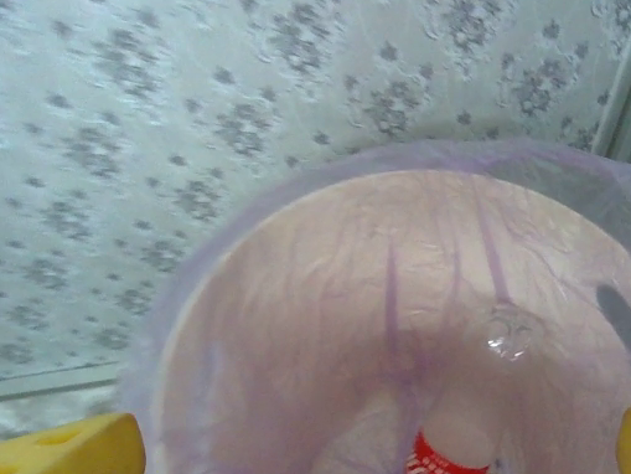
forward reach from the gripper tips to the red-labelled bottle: 0.192 m
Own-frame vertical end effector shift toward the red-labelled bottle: down
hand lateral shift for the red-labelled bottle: 0.060 m right
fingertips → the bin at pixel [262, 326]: 0.255 m
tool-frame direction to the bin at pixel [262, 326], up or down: down
